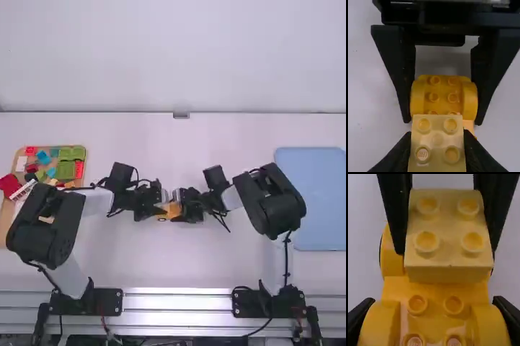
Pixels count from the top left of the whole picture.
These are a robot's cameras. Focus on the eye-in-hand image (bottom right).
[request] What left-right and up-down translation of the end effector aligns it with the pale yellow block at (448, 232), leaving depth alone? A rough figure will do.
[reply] Right: 0.00 meters / up: 0.04 meters
